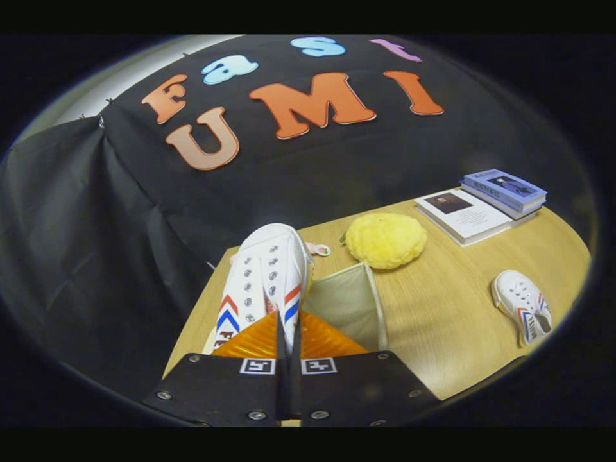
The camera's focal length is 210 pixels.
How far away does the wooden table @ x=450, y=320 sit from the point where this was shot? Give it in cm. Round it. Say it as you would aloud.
twenty-six centimetres

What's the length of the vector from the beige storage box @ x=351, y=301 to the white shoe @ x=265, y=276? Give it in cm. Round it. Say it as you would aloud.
sixteen centimetres

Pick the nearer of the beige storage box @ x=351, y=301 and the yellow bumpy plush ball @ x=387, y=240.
the beige storage box

